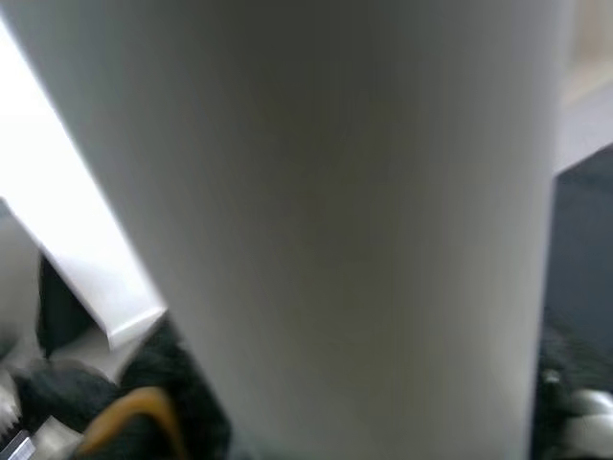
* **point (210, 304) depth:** 61 millimetres
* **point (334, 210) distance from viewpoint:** 47 millimetres
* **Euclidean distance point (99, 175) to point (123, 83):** 19 millimetres
